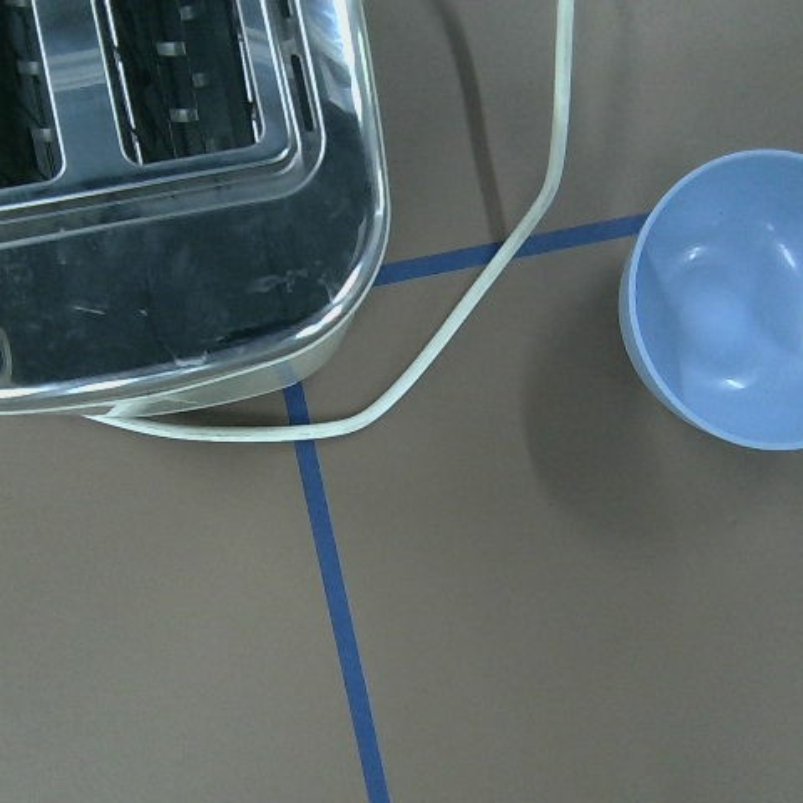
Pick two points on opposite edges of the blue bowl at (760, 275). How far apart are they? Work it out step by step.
True size ≈ 13.4 cm
Edges: (757, 151), (757, 447)
Size in pixels = 447 - 151 = 296 px
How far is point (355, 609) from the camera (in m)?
0.384
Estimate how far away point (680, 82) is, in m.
0.404
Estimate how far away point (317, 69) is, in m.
0.209
